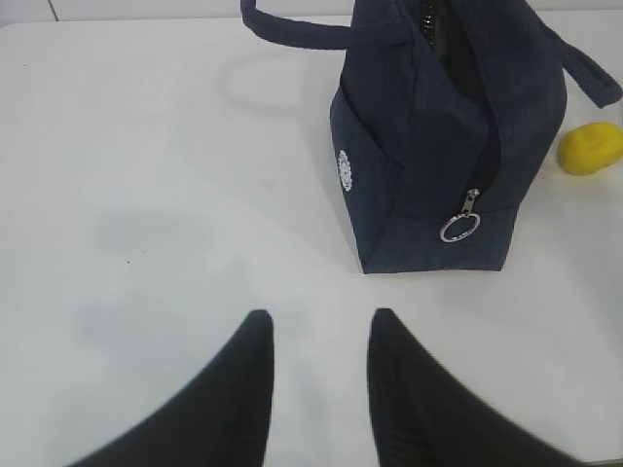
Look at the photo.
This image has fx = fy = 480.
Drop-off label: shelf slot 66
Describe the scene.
A dark navy fabric bag with straps and a metal ring sits on a plain white surface. A small yellow object lies to its right, partly cut off by the edge of the view. Two dark gripper fingers reach in from the bottom.
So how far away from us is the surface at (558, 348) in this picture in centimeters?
38.6 cm
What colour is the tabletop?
The tabletop is white.
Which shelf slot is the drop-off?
The drop-off is shelf slot 66.
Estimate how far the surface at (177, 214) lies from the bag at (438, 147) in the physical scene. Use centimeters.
25.4 cm
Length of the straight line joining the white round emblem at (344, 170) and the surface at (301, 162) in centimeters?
9.2 cm
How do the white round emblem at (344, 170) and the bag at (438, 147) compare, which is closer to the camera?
the bag
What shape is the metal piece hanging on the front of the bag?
A round ring
